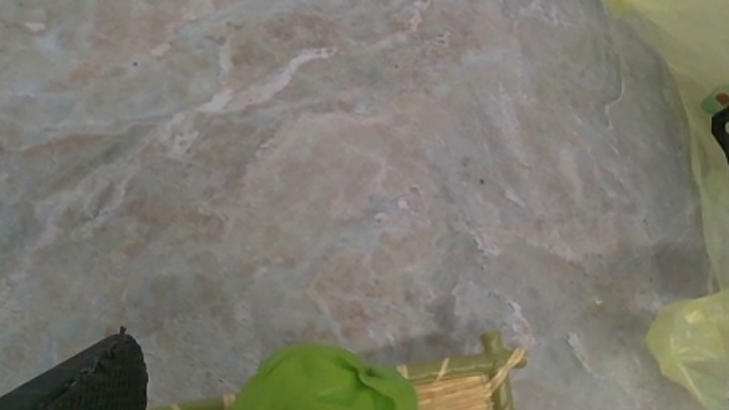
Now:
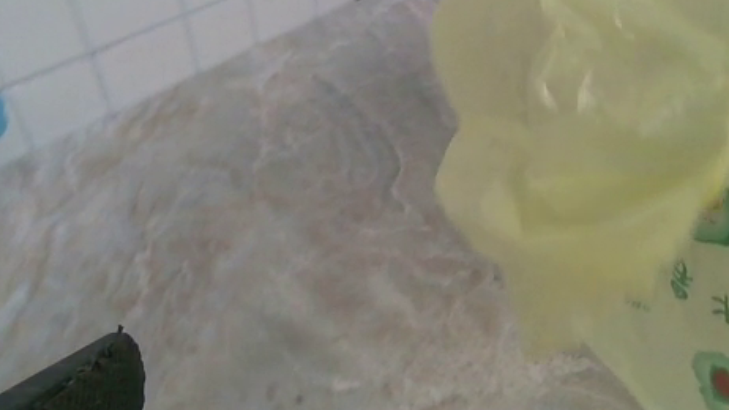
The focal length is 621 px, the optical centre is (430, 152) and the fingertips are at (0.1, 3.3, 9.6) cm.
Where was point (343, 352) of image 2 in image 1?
[523, 177]
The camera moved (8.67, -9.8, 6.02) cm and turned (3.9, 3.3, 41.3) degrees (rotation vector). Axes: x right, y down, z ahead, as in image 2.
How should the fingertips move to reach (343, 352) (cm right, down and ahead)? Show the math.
Match in image 1: (523, 177)
Lens distortion: small
Without the rotation = (523, 177) rotated by (-3.9, -3.3, -41.3) degrees = (498, 161)
Disparity in y = 161 − 352 = -191 px
Pixels from centre = 161 − 152 = 9 px
Depth = (focal length × move down − pixels from centre × move ahead) / disparity = (621 × (-9.8) − 9 × 6.02) / (-191) = (-6085.8 − 54.18) / (-191) = -6139.98 / (-191) = 32.1 cm
Right of the camera = (x − centre x) × depth / focal length = (343 − 430) × 32.1 / 621 = -4.5 cm
Down from the camera = (y − centre y) × depth / focal length = (352 − 152) × 32.1 / 621 = 10.3 cm
From the fingertips = (right, down, depth) − fingertips = (-4.5, 10.3, 32.1) − (0.1, 3.3, 9.6) = (-4.6, 7.0, 22.5) cm
Is that point where the fingertips would close? no
